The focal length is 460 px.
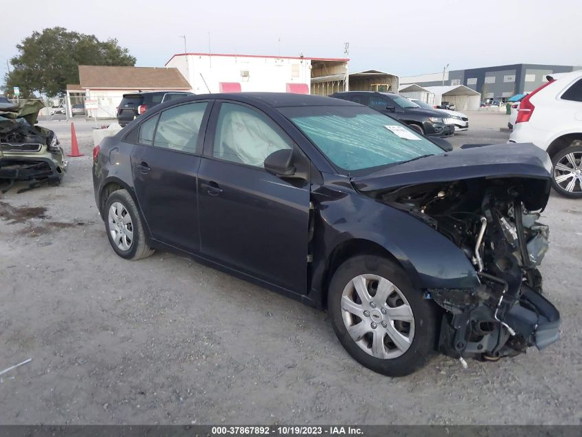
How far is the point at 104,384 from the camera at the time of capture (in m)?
2.79

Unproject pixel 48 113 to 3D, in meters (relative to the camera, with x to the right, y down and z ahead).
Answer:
(-19.93, -8.62, 37.48)

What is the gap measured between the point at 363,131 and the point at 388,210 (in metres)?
1.18

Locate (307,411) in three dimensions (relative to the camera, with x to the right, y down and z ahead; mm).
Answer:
(91, 1083, 2559)

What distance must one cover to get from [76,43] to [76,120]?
93.6ft

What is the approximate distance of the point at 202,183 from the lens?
368cm

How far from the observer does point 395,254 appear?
2606mm

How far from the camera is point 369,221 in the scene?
276 centimetres

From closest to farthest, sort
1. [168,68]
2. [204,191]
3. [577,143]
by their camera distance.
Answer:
[204,191]
[577,143]
[168,68]

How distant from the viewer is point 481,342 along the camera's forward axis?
2.54 meters

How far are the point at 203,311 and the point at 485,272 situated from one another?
7.07 feet

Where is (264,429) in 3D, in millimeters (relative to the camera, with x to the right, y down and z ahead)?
(-142, 1124, 2437)

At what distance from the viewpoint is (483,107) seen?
67272mm

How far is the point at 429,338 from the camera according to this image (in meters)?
2.58

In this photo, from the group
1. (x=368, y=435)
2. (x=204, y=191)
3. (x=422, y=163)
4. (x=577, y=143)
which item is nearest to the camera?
(x=368, y=435)

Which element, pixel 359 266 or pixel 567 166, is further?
pixel 567 166

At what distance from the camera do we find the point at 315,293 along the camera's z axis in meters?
3.11

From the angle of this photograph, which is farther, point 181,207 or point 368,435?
point 181,207

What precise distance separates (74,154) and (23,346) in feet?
33.7

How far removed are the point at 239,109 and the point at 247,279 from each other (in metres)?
1.35

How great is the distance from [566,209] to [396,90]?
39.2 meters

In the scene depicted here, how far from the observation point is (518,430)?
7.87ft

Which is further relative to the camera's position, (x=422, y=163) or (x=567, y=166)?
(x=567, y=166)
